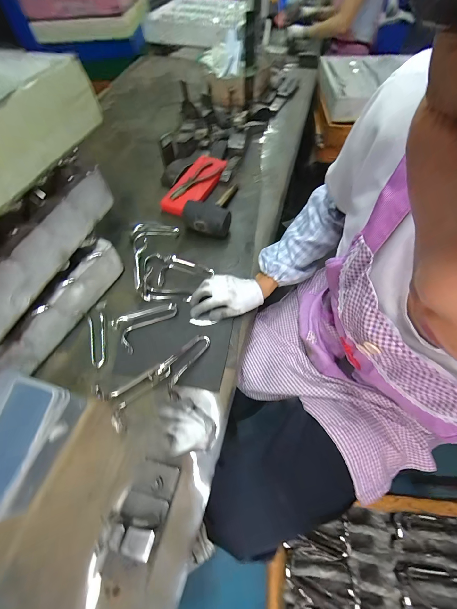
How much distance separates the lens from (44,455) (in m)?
0.39

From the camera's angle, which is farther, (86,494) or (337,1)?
(337,1)

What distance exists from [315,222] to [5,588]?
720mm

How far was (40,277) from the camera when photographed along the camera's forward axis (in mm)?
404

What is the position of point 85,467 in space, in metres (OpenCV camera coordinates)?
(-0.234, 0.268, 0.403)

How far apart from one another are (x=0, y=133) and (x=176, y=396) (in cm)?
42.5

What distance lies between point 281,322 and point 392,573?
447mm

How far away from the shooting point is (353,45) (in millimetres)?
1482

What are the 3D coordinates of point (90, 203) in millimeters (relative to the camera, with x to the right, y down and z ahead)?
(-256, -188, 457)

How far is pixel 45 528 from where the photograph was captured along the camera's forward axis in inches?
14.35

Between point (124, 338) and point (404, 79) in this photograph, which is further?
point (124, 338)

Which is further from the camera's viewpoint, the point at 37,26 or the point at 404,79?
the point at 37,26

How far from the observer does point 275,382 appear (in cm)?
46.9

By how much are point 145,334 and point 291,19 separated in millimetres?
2352

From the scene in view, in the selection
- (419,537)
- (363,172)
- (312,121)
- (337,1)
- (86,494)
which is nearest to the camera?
(363,172)

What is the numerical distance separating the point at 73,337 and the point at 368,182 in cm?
56.0

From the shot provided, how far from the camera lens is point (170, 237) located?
0.65m

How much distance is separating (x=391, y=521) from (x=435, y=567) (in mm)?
73

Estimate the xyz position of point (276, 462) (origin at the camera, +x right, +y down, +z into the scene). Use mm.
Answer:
(62, 206, 322)

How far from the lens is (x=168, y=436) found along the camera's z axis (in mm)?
355

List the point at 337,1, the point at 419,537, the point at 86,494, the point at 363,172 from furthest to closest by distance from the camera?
the point at 337,1 > the point at 419,537 > the point at 86,494 > the point at 363,172

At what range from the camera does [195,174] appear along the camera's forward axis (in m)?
0.75

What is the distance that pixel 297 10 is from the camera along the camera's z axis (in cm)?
167.3
